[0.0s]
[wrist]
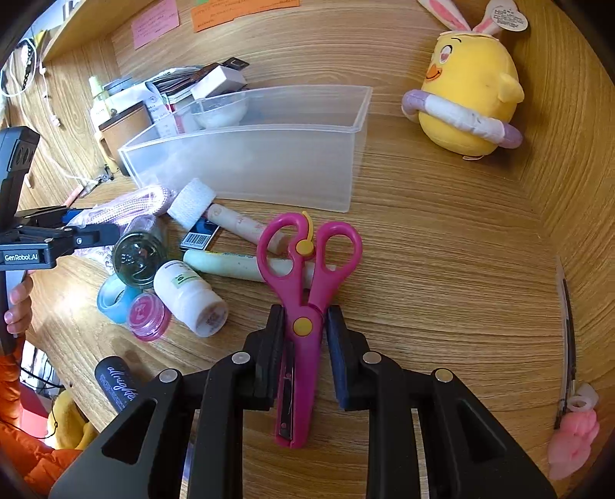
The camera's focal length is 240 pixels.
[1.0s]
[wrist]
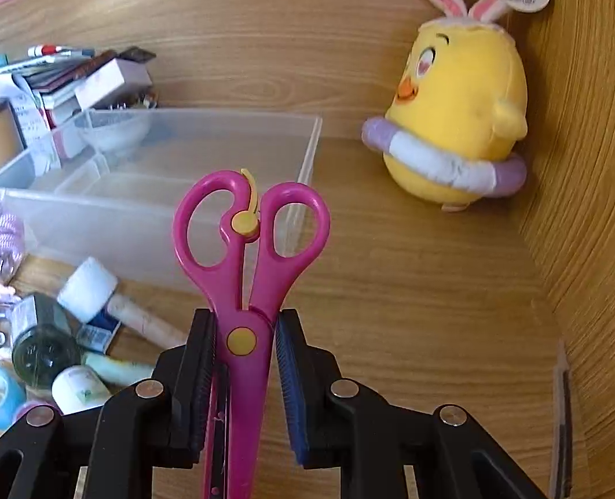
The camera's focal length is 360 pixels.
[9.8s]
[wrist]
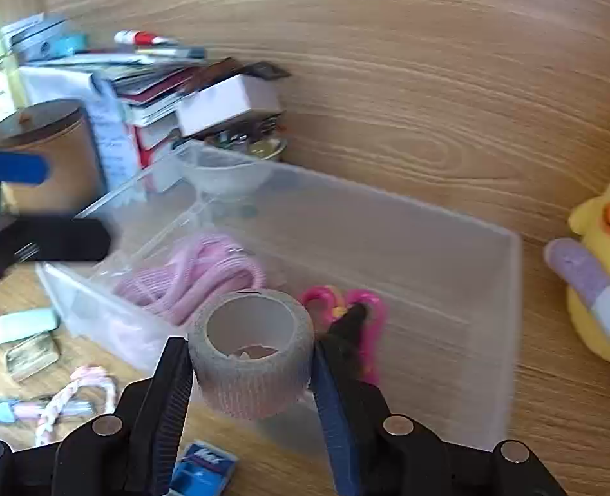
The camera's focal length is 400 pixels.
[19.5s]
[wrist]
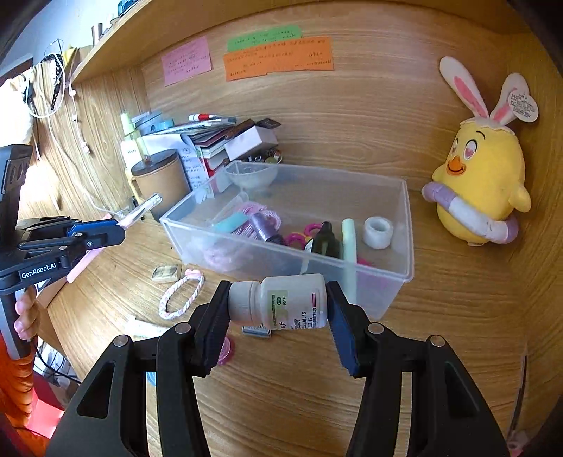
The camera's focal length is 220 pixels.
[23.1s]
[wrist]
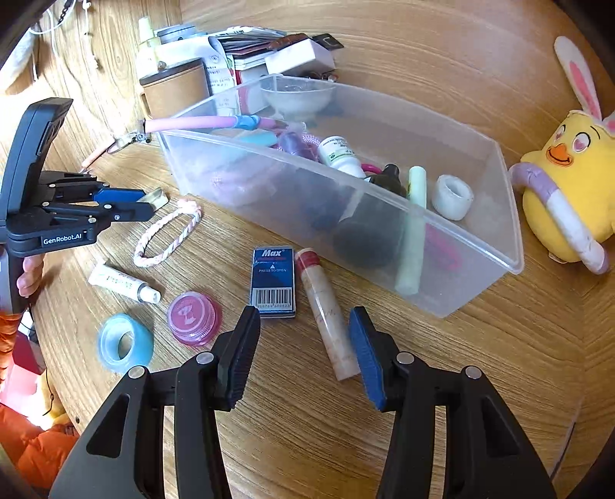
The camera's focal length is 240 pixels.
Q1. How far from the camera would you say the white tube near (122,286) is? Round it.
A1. 14 cm

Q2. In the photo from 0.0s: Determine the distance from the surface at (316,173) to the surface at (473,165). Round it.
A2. 22 cm

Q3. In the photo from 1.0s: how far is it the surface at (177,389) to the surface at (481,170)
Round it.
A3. 25 cm

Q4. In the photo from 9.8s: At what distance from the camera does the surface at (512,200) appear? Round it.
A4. 34 cm

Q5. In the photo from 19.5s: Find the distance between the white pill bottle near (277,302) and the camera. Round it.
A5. 10 cm

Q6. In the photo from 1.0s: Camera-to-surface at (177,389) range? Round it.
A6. 8 cm

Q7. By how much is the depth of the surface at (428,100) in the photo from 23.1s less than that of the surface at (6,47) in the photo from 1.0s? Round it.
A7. 10 cm

